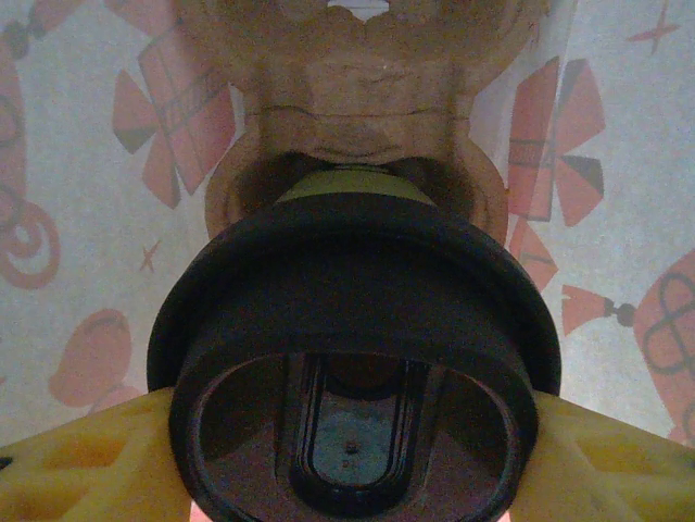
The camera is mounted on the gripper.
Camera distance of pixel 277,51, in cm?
About 11.8 cm.
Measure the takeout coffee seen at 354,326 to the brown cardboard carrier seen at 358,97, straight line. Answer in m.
My estimate is 0.077 m.
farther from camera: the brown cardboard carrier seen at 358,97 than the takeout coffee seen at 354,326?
Yes.
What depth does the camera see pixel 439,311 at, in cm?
Close to 6.8 cm.
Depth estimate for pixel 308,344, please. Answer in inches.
It's 2.4 in away.
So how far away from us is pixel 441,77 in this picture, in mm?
I'd estimate 116 mm.
